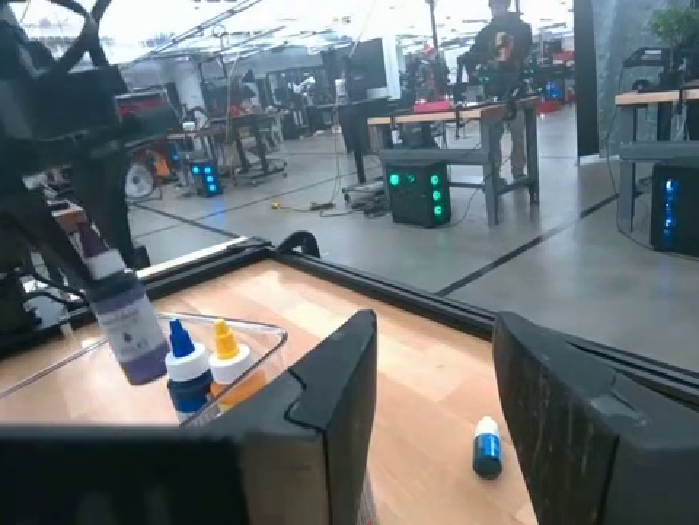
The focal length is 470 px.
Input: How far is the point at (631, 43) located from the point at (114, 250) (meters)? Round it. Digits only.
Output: 4.8
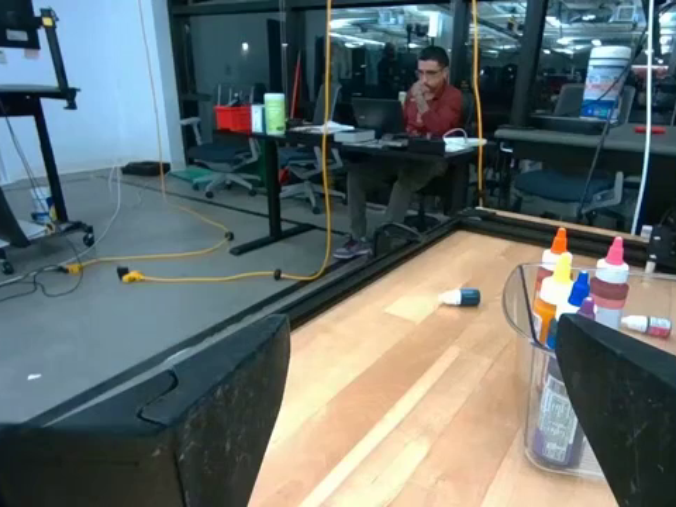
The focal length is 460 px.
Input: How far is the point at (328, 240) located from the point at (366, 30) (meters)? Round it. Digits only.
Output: 1.8
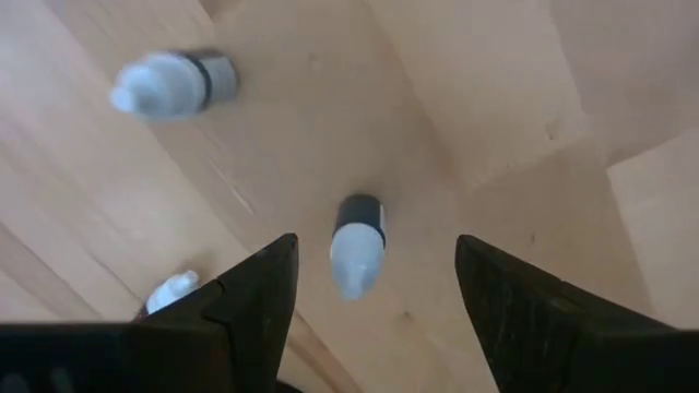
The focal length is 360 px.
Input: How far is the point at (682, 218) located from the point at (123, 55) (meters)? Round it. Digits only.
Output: 0.2
